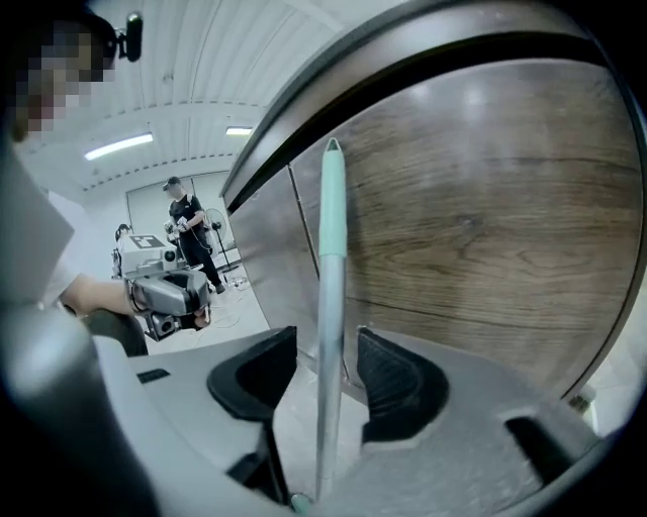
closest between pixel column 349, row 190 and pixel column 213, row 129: pixel column 349, row 190
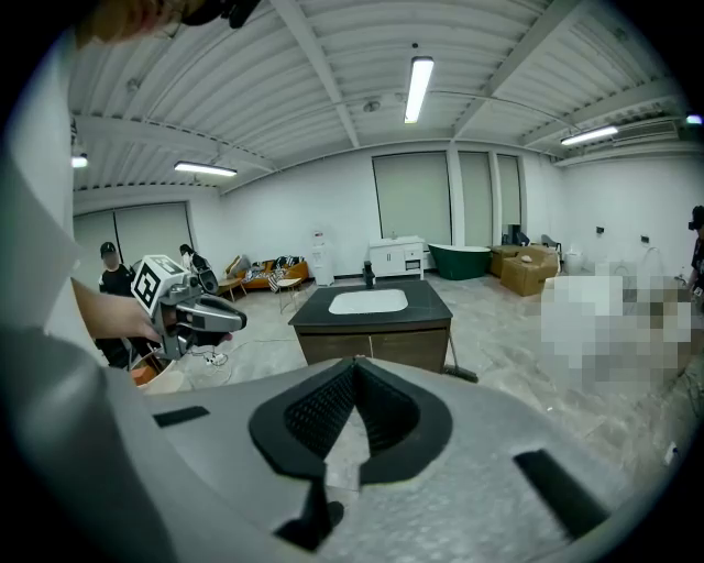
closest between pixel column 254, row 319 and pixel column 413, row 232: pixel column 254, row 319
